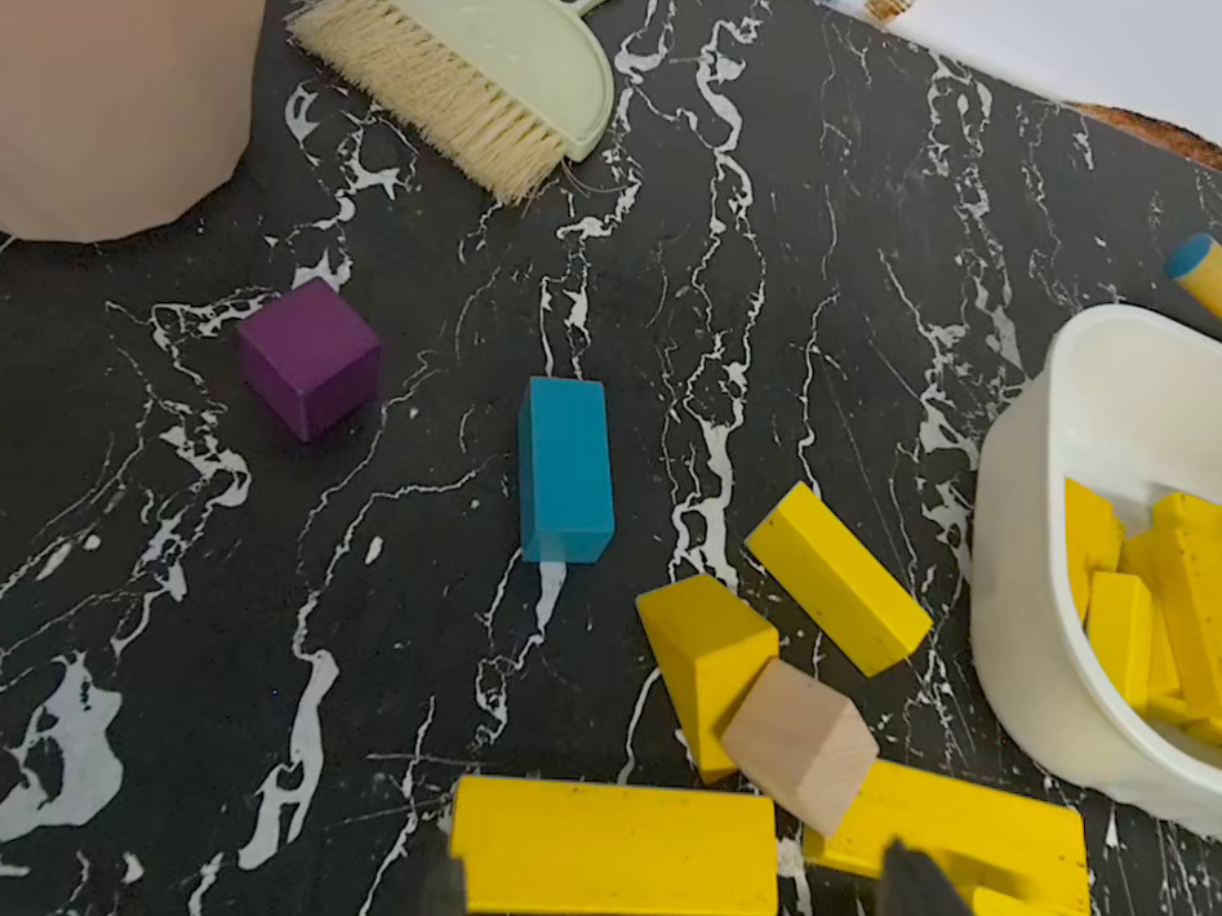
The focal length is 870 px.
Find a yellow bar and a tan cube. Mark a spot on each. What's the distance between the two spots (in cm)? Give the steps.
Yellow bar: pixel (565, 850), depth: about 22.7 cm
Tan cube: pixel (798, 737), depth: about 23.9 cm
Gap across the image: about 6.7 cm
Depth gap = 23.9 - 22.7 = 1.2 cm
Total distance = sqrt(gap across the image^2 + depth gap^2) = sqrt(6.7^2 + 1.2^2) = 6.8 cm
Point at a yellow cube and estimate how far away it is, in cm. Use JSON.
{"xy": [805, 548], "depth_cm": 28.1}
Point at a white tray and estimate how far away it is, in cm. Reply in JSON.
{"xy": [1141, 414], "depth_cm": 35.1}
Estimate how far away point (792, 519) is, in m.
0.28
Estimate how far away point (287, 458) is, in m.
0.27
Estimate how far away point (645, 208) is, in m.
0.36
